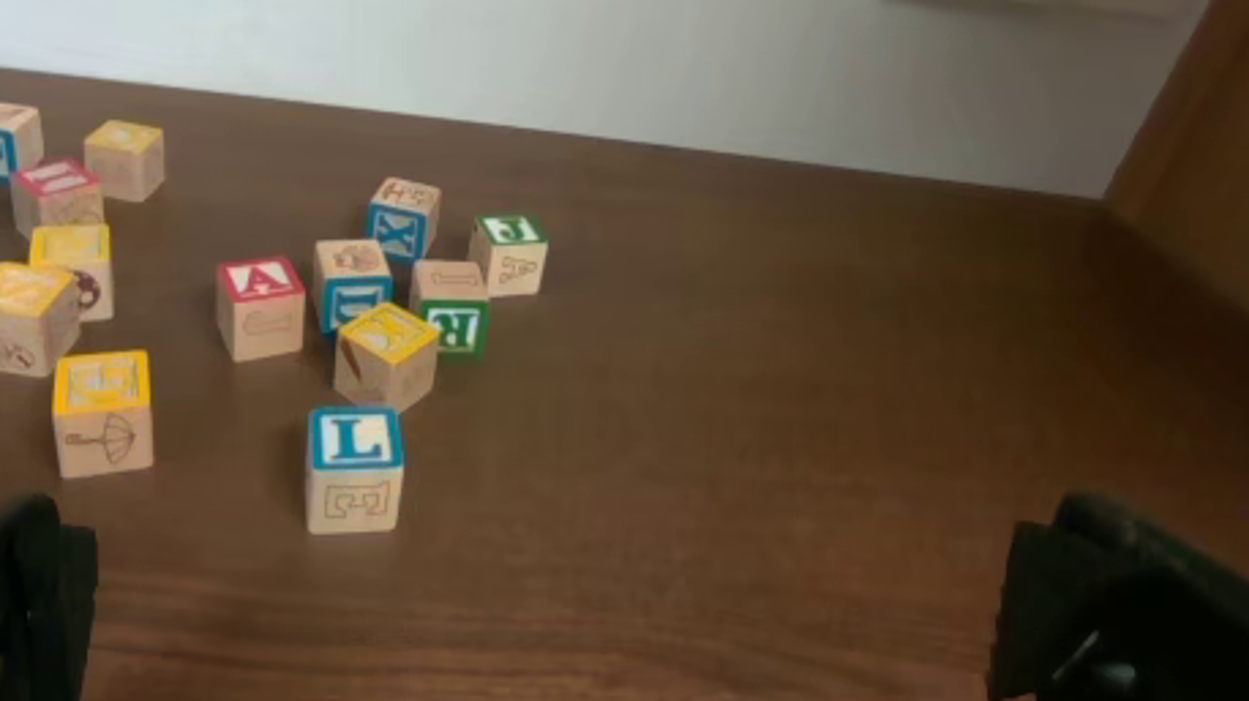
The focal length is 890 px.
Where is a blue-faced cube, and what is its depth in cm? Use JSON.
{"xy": [404, 203], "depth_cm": 45.1}
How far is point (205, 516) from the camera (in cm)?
30.0
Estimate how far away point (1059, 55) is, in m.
0.661
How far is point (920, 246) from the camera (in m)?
0.578
